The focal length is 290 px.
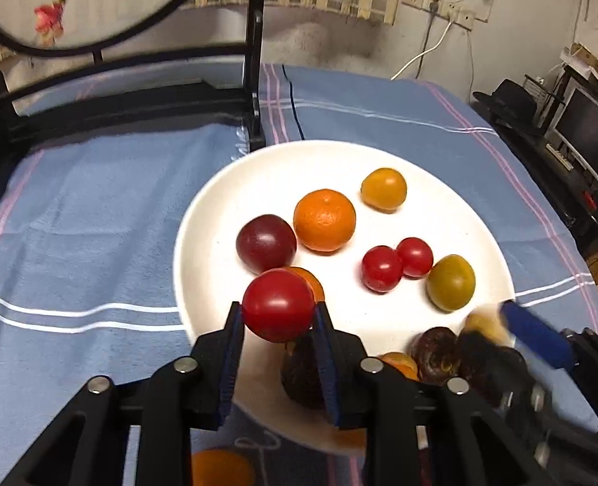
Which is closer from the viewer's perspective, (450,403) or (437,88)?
(450,403)

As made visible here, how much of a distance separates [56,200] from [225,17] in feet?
2.697

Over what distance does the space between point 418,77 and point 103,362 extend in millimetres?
1217

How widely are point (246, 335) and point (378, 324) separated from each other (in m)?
0.089

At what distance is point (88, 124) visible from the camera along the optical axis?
0.250 m

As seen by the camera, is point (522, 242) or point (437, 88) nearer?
point (522, 242)

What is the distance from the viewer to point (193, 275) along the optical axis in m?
0.164

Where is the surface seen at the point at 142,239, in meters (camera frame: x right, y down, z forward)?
(-0.123, -0.003, 0.204)

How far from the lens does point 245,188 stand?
0.746ft

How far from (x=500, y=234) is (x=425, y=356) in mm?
212

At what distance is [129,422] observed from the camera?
6.1 centimetres

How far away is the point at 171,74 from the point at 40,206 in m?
0.311

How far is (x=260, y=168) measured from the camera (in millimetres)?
236

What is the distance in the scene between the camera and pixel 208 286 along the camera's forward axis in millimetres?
173

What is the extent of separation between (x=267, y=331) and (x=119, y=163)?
0.260 meters

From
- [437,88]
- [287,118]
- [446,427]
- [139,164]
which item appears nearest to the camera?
[446,427]

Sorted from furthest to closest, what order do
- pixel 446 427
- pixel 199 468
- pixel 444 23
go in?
pixel 444 23, pixel 199 468, pixel 446 427

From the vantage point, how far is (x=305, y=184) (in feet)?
0.836

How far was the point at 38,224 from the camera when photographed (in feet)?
0.623

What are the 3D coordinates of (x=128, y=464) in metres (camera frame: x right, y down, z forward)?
(-0.093, 0.128, 0.106)

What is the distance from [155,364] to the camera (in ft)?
0.488

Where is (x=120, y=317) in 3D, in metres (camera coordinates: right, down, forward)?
(-0.117, 0.051, 0.161)

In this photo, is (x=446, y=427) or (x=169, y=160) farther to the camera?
(x=169, y=160)
